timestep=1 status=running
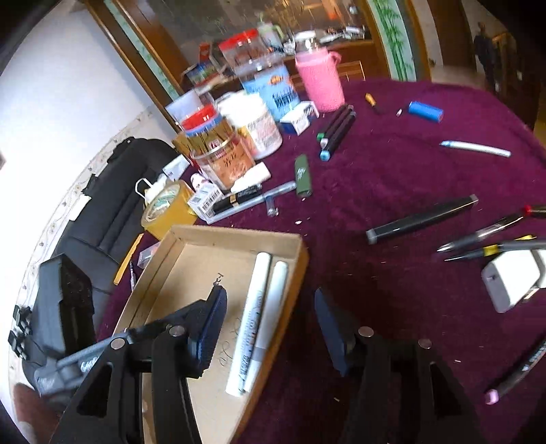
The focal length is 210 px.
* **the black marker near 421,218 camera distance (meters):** 0.168
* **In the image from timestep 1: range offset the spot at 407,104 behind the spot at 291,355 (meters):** 0.144
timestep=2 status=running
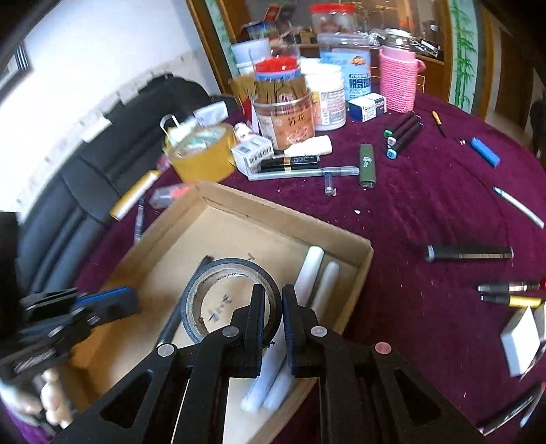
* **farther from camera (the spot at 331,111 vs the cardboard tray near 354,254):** spot at 331,111
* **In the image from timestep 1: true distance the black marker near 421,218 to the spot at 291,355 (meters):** 0.179
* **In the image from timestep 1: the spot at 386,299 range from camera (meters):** 0.154
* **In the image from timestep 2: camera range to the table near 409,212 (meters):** 0.193
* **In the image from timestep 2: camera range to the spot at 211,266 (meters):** 0.124
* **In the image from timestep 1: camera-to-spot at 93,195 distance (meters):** 0.874
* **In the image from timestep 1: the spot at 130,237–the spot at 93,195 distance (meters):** 0.356
